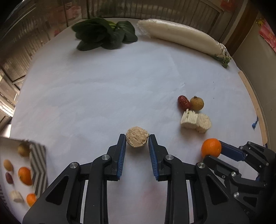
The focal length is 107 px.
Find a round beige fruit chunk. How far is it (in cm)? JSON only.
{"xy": [137, 140], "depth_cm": 11.5}
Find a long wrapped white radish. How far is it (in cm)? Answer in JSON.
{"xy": [181, 37], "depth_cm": 22.1}
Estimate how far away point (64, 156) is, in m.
0.115
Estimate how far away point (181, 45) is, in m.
0.252
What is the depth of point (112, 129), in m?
0.140
